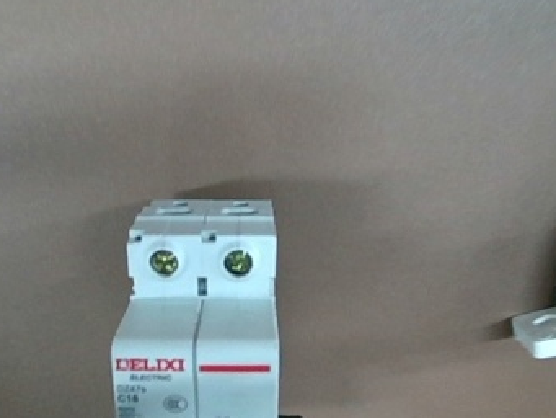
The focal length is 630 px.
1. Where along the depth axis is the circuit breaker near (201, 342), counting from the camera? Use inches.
5 in
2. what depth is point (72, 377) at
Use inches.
8 in
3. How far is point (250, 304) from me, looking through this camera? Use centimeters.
15 cm
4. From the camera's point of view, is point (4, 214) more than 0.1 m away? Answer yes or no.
Yes
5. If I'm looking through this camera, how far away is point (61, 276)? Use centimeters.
20 cm
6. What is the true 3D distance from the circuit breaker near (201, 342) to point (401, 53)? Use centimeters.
10 cm
